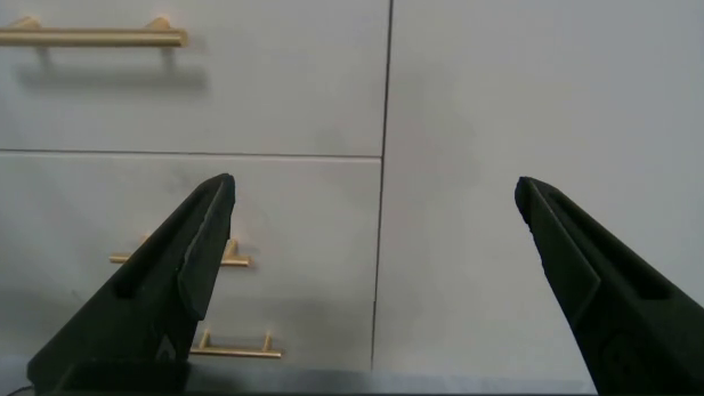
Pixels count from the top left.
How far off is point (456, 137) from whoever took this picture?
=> 28.4 centimetres
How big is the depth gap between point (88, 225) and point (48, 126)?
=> 8.5 centimetres
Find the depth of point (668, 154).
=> 29.3 centimetres
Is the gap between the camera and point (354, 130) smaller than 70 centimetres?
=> Yep
